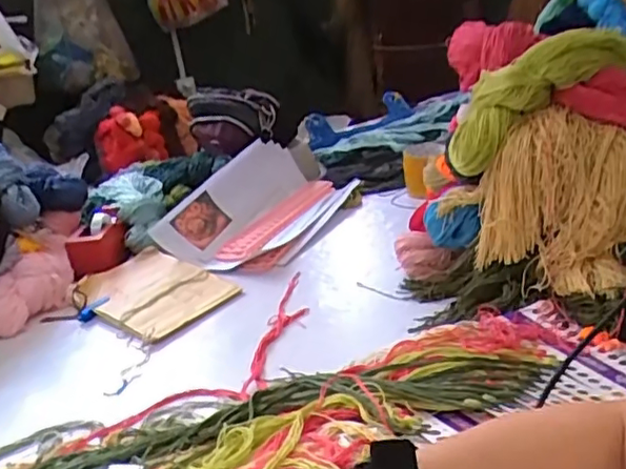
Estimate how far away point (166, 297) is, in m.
0.865
